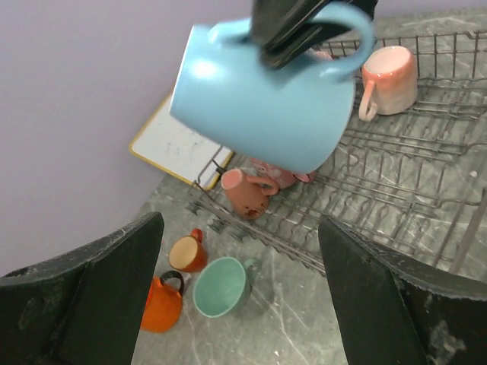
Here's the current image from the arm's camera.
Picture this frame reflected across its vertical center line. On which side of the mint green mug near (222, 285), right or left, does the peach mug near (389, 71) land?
Left.

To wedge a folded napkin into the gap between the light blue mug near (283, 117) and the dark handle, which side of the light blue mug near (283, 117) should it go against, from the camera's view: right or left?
Left.

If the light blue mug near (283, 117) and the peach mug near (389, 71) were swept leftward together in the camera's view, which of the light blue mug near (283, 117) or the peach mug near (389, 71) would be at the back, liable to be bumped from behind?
The peach mug.

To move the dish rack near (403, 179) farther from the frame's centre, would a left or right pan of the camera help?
Left.

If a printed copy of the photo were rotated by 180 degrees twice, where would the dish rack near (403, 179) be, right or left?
Right.

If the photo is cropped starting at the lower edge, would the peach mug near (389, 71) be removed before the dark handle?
No.

